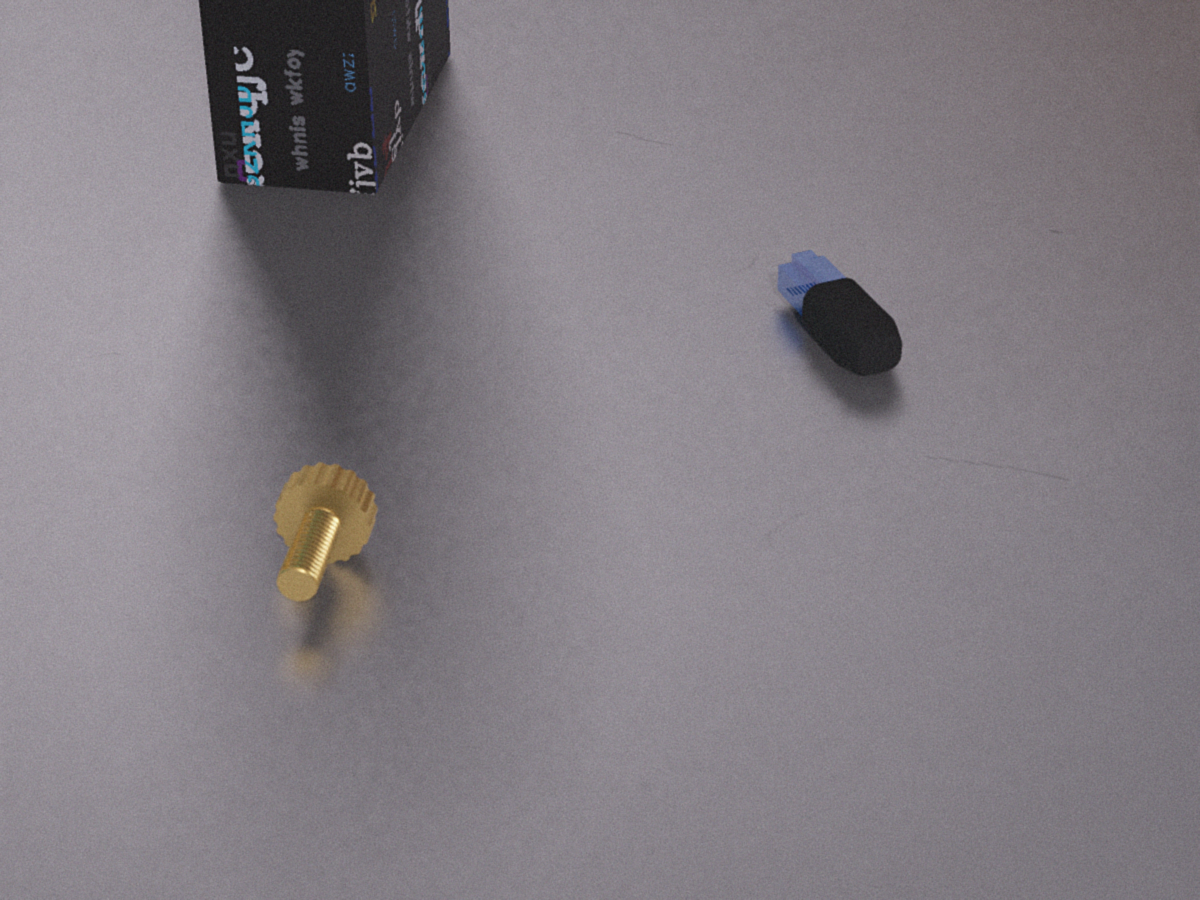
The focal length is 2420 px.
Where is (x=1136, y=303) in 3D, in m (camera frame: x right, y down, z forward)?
(0.124, -0.034, 0.560)

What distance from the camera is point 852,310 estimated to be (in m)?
0.53

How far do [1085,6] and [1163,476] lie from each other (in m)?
0.24

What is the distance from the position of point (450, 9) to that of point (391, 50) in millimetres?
99

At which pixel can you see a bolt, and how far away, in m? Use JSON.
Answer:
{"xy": [320, 524], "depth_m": 0.466}

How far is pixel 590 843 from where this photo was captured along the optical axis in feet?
1.35

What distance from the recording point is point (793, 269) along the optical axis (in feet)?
1.82

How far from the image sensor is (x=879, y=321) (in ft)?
1.74

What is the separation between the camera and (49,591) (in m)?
0.47

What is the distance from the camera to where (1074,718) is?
0.44 m

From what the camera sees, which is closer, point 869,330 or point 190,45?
point 869,330

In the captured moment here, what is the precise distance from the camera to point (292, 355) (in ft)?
1.78

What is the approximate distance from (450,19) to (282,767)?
325 millimetres

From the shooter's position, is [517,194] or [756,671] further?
[517,194]

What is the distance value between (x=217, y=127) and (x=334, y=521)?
170 mm

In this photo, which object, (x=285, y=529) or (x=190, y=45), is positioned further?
(x=190, y=45)

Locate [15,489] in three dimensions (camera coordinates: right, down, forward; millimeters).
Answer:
(-120, 8, 500)

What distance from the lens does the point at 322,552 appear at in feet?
1.51
